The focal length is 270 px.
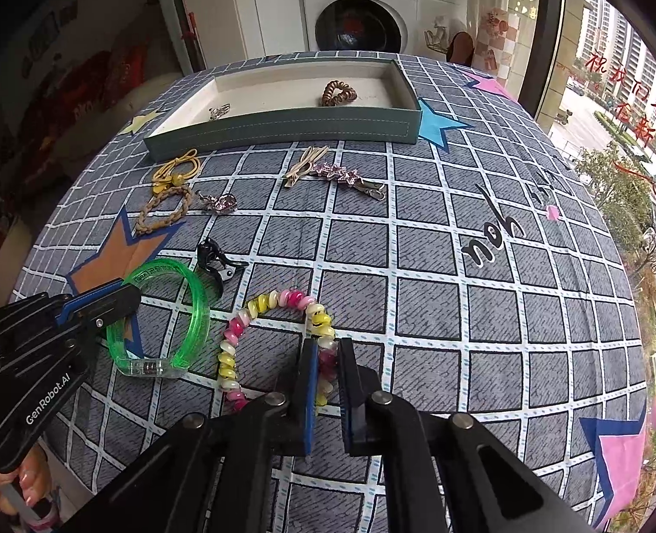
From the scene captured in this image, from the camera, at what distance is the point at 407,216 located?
0.17 m

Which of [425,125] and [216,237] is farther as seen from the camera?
[425,125]

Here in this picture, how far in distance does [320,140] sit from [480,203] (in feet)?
0.49

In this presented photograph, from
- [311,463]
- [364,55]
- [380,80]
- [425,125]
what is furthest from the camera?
[364,55]

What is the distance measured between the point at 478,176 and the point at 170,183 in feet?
0.92

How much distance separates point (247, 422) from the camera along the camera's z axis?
60 mm

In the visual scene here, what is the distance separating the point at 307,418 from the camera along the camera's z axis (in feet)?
0.21

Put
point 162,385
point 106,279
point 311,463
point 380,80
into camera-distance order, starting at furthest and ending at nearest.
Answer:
point 380,80
point 106,279
point 162,385
point 311,463

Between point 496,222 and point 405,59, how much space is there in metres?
0.47

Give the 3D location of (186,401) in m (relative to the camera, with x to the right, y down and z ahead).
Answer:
(-0.078, 0.073, 0.117)

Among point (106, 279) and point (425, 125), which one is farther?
point (425, 125)

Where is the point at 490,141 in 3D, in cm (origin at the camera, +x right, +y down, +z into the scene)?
(17.8, -14.0, 22.9)

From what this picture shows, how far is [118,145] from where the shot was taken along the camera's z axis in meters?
0.32

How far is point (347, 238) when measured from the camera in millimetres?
166

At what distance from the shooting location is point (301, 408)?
69 millimetres

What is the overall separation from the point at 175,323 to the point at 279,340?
6.9 cm

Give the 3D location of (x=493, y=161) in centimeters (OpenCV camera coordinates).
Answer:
(16.2, -10.5, 20.9)

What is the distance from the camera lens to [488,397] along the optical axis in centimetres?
10.9

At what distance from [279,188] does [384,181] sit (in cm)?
8.0

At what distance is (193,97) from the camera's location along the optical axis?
29.3cm

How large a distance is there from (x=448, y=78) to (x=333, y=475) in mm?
546

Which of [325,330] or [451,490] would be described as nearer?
[451,490]

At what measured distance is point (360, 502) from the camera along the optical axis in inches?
3.46
